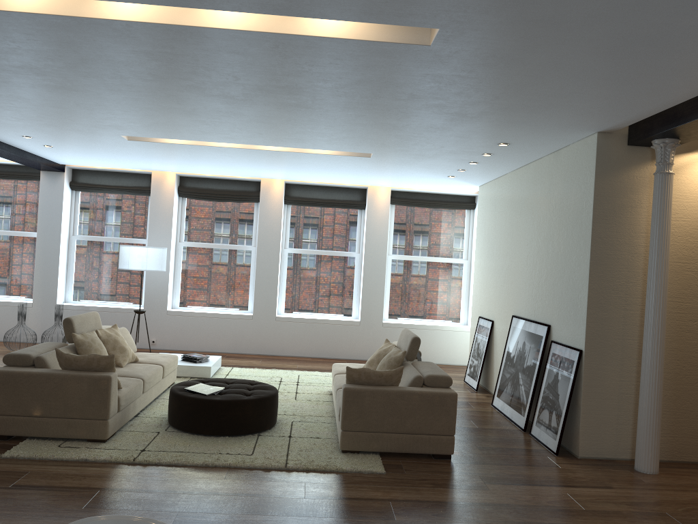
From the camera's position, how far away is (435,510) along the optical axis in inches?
163

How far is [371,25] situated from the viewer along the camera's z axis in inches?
143

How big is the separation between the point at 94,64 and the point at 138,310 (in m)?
5.63

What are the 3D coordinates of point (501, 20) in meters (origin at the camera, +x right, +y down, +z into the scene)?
(0.81, -1.29, 3.23)

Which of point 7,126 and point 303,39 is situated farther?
point 7,126

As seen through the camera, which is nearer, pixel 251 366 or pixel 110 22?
pixel 110 22

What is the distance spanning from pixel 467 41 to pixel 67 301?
359 inches

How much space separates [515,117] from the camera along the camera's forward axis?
5.22m

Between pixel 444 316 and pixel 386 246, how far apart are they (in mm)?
1692

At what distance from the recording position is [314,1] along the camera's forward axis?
313cm

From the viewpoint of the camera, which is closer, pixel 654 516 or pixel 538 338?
pixel 654 516

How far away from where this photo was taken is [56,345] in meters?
5.81

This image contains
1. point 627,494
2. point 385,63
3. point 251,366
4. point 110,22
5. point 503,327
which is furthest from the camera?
point 251,366

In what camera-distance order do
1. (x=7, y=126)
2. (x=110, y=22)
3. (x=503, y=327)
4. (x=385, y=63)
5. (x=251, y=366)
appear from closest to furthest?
1. (x=110, y=22)
2. (x=385, y=63)
3. (x=7, y=126)
4. (x=503, y=327)
5. (x=251, y=366)

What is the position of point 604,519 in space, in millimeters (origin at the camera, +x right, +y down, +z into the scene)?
(1762, 1772, 4162)

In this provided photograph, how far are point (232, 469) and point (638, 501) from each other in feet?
10.2

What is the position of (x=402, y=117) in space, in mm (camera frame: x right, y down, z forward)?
(484, -1304, 5467)

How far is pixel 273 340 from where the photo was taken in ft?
34.0

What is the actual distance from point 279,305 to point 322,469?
6060mm

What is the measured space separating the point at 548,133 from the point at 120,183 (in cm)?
753

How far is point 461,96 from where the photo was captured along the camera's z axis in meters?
4.69

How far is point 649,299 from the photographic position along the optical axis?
5272 millimetres

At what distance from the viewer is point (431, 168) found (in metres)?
8.10
